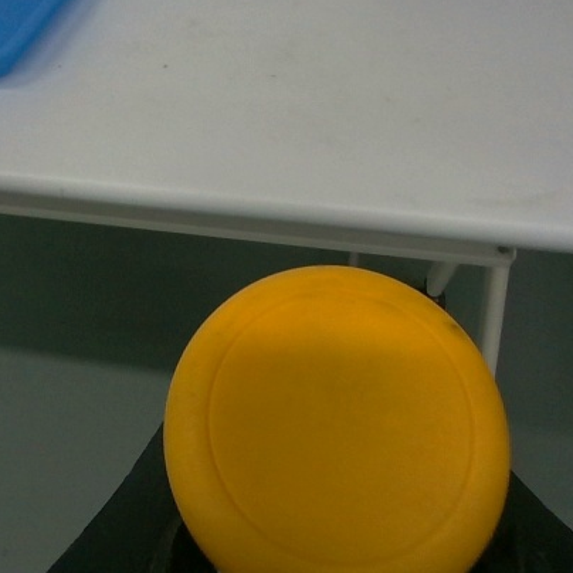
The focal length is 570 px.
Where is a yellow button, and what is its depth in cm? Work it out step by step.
Position in the image: (339, 419)
Endpoints: (165, 419), (507, 419)
Apparent size = 507 - 165 = 342 px
True size ≈ 4.0 cm
Depth = focal length × true size / apparent size = 570 × 4.0 / 342 = 6.7 cm
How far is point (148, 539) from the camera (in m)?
0.06
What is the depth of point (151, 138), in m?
0.46
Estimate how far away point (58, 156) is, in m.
0.45
